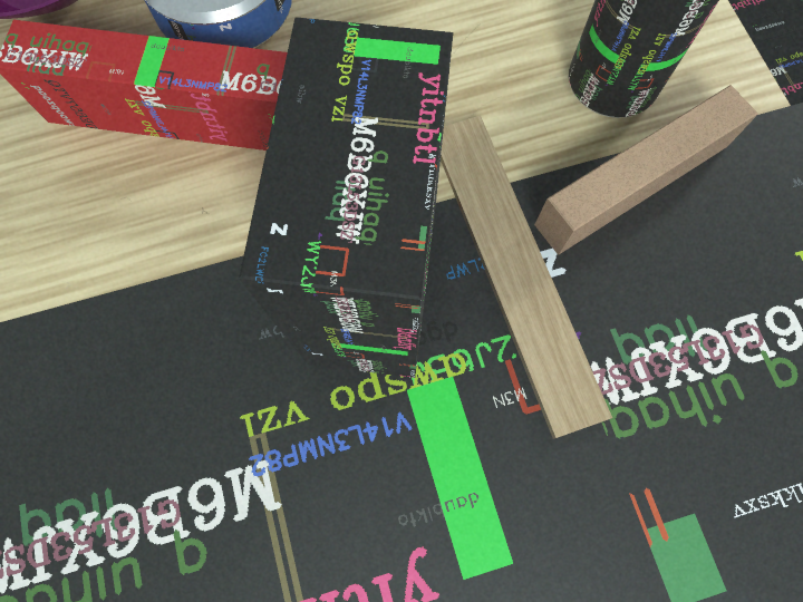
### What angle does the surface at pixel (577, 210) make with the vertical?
90 degrees

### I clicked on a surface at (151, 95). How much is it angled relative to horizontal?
90 degrees

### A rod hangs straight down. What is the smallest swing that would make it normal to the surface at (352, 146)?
0 degrees

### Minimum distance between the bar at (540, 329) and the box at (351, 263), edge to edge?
1.2 centimetres

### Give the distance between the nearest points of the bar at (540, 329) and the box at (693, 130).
0.5 centimetres

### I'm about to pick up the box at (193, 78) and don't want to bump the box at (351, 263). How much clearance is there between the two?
2.3 centimetres

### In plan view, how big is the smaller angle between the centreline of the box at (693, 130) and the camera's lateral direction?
33 degrees

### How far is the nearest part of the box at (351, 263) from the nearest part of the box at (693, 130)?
5.4 centimetres

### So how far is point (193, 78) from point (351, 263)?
17.9 centimetres

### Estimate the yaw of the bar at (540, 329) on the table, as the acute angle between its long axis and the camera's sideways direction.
71 degrees

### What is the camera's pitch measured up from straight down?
17 degrees

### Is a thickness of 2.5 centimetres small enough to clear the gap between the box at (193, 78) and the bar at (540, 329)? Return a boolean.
True

